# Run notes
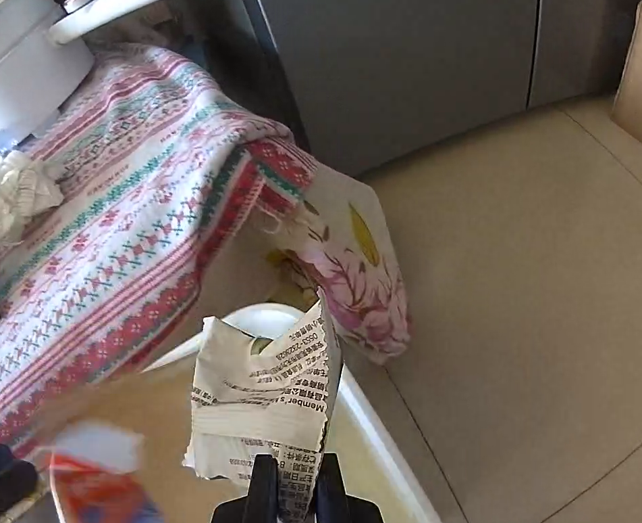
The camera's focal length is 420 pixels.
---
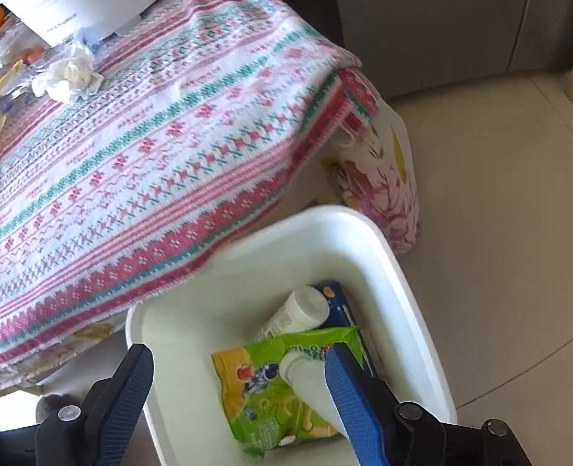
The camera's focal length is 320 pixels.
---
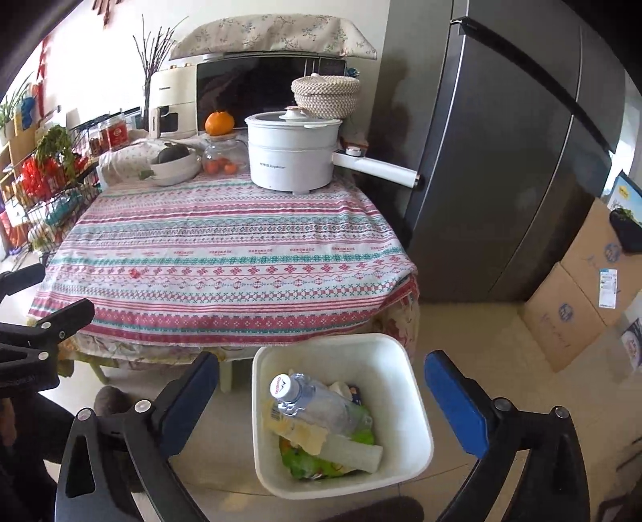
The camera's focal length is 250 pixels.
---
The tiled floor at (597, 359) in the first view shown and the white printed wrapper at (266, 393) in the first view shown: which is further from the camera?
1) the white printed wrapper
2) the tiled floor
2) the tiled floor
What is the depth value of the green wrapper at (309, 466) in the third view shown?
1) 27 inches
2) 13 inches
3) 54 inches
2) 13 inches
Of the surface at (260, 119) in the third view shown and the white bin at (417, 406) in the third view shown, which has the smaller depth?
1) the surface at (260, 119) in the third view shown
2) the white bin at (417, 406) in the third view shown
2) the white bin at (417, 406) in the third view shown
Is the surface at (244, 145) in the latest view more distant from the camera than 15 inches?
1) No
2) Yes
2) Yes
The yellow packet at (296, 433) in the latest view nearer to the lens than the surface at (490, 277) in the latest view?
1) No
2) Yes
2) Yes
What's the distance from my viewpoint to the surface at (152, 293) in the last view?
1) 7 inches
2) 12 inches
2) 12 inches
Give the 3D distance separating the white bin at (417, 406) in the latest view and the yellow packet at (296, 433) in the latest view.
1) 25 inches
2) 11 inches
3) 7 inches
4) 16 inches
3) 7 inches
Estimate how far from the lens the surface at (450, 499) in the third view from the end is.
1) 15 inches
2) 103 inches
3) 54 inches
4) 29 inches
1) 15 inches
